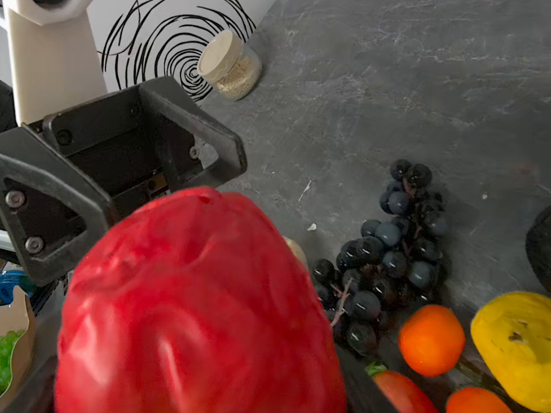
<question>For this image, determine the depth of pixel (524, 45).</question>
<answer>13.8 inches</answer>
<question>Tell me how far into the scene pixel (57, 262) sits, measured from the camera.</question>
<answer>5.8 inches</answer>
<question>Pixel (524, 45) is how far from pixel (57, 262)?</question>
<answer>15.2 inches</answer>
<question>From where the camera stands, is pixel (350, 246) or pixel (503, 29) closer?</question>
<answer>pixel (350, 246)</answer>
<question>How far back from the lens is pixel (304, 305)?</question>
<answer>3.2 inches</answer>
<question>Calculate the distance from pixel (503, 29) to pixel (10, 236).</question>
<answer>16.3 inches</answer>
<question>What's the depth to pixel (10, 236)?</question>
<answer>5.8 inches</answer>
